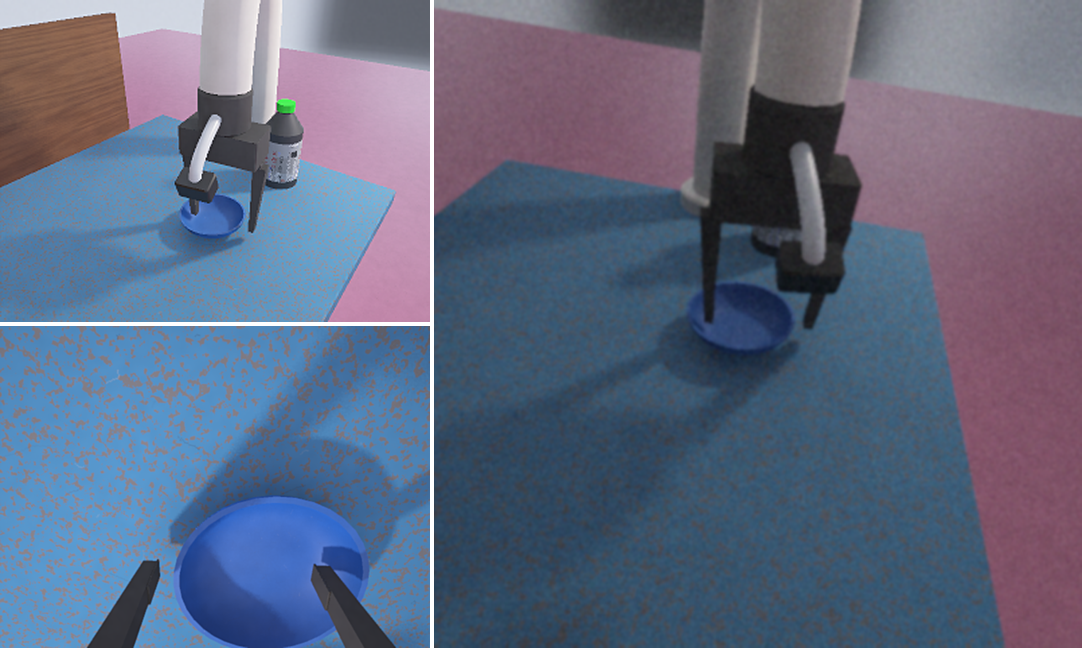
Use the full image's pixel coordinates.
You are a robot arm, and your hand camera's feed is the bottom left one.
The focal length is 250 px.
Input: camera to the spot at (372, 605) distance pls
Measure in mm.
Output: 165 mm
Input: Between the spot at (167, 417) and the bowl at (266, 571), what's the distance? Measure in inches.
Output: 4.2 in
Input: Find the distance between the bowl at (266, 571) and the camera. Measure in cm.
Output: 15.2 cm
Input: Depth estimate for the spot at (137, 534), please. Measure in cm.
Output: 14.8 cm
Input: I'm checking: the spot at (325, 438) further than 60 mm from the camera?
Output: yes
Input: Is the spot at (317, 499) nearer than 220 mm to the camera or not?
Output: yes
